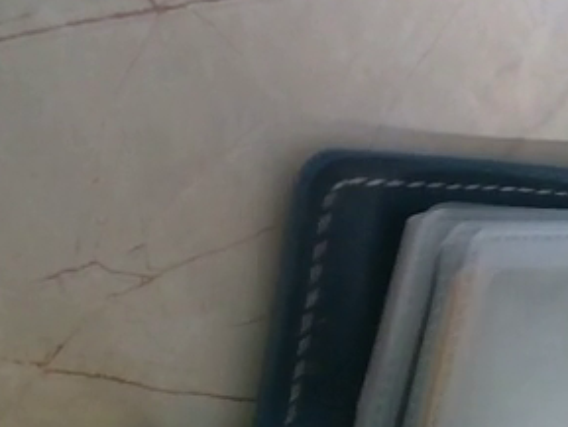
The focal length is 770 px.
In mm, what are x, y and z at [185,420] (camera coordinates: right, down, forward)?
(-12, 25, 94)

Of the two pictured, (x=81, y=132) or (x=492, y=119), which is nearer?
(x=81, y=132)

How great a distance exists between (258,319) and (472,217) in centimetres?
2.8

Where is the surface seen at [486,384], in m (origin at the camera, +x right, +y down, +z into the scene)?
(0.026, 0.022, 0.099)

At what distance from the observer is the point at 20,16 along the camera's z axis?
0.072 metres

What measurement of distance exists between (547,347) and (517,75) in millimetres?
36

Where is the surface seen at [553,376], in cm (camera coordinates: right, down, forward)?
(3.7, 2.2, 10.5)

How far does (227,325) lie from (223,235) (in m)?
0.012

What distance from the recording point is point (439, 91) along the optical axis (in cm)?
9.6

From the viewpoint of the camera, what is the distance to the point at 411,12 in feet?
0.296

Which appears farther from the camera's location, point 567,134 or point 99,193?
point 567,134

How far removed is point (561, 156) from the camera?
0.356 feet

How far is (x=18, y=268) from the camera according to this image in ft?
0.259

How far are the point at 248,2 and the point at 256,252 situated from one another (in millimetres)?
29

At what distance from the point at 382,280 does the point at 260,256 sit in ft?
0.048

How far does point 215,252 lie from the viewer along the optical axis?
3.49 inches

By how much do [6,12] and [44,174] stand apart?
16 millimetres

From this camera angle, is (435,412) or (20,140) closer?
(20,140)

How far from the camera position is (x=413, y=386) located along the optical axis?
9.4 centimetres

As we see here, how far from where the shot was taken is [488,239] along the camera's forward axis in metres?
0.091

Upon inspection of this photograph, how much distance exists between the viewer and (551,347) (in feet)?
0.338
